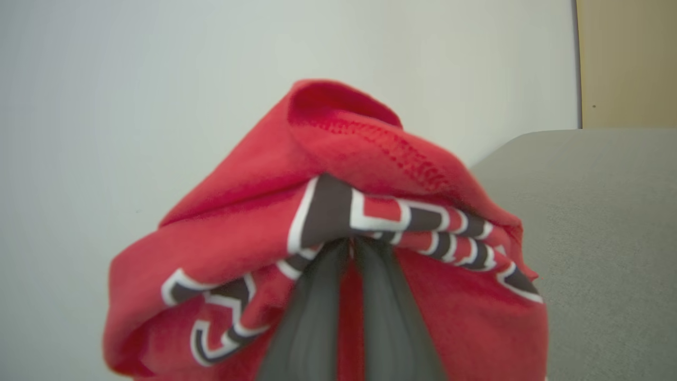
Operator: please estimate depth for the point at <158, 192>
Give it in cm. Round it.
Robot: It's roughly 38 cm from the lens.
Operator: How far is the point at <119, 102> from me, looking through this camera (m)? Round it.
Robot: 0.35 m or so.
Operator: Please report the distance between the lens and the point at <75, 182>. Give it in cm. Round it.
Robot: I'd say 33 cm.
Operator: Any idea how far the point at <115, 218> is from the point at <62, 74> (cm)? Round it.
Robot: About 20 cm apart.
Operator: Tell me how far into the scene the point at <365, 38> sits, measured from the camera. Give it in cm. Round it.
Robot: 50 cm from the camera.
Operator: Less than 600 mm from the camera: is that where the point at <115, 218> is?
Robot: yes
